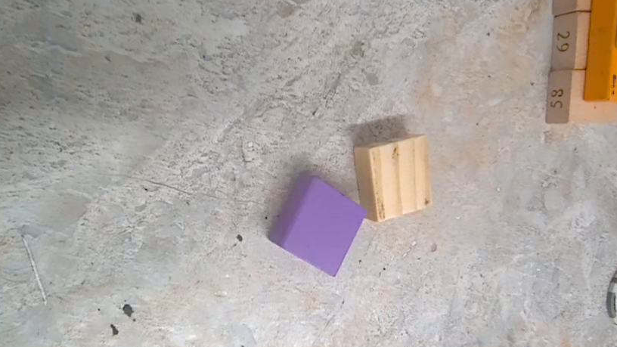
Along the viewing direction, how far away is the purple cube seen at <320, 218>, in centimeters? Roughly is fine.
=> ~20 centimeters
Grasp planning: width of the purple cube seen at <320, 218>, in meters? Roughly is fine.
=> ~0.03 meters
